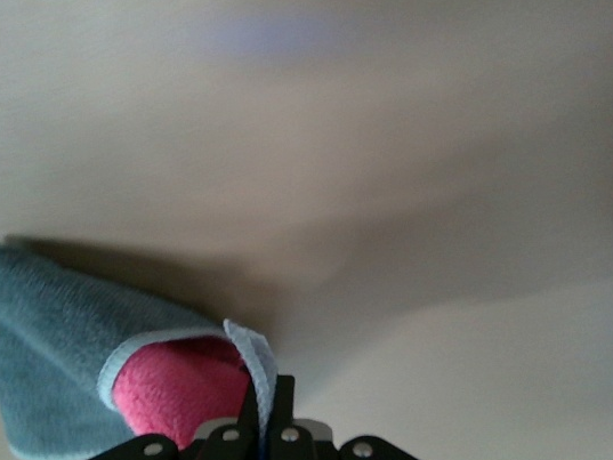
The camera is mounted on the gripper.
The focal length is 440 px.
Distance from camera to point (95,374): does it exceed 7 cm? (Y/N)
Y
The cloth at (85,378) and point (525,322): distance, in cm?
19.4
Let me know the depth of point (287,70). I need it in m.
0.154
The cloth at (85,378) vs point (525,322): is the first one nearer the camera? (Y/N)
Y
